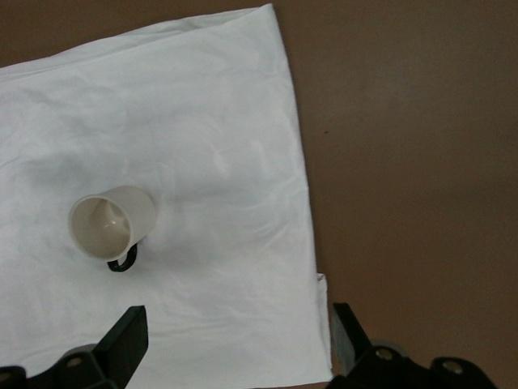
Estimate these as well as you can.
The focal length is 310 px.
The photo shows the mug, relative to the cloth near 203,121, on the left.
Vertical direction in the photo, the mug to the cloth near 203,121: up.
